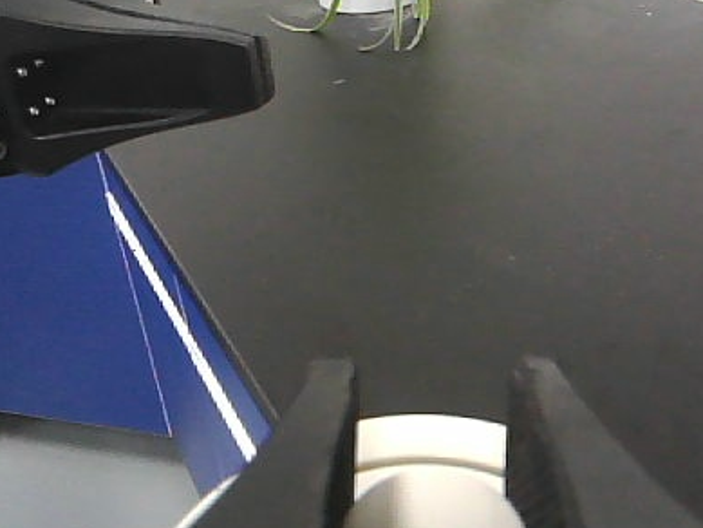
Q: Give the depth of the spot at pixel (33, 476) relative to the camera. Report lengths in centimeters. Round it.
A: I'd say 160 centimeters.
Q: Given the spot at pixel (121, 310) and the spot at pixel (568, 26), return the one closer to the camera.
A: The spot at pixel (568, 26) is nearer.
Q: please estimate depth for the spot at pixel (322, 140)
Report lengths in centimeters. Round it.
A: Around 83 centimeters.
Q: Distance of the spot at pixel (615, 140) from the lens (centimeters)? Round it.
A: It's roughly 76 centimeters from the lens.
